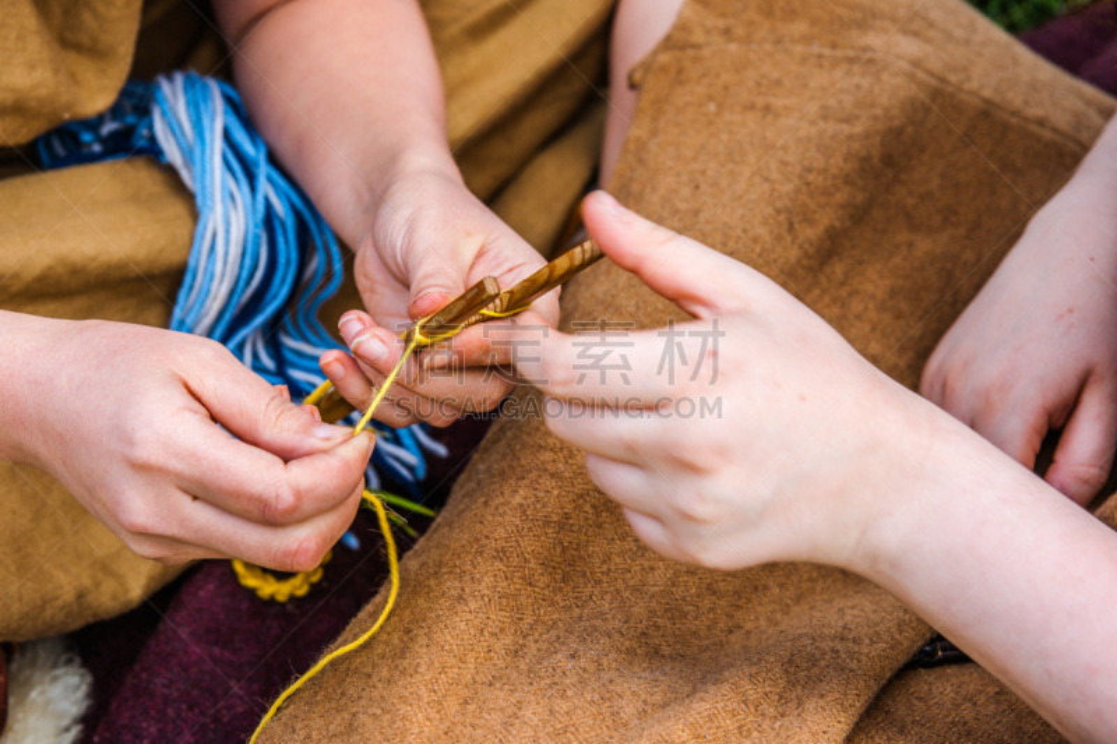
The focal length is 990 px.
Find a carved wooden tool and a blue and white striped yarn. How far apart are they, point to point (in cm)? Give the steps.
Carved wooden tool: pixel (486, 302), depth ≈ 34.7 cm
Blue and white striped yarn: pixel (238, 237), depth ≈ 46.4 cm
Gap across the image ≈ 13.0 cm
Depth gap = 46.4 − 34.7 = 11.7 cm
Distance = √(gap across the image² + depth gap²) = √(13.0² + 11.7²) = 17.5 cm
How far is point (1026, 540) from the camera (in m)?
0.335
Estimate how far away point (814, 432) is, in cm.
33.0
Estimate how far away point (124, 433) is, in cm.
33.3
